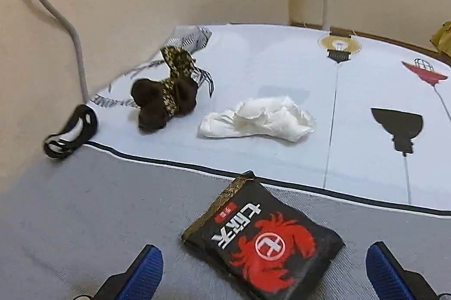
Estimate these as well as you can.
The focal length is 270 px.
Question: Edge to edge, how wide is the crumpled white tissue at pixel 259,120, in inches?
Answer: about 1.3 in

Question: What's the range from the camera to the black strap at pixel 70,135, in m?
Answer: about 0.210 m

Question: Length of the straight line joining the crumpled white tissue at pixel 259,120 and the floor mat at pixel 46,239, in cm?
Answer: about 20.1 cm

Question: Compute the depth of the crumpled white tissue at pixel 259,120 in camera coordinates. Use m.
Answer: about 0.214 m

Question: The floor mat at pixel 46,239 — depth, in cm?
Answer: about 15.4 cm

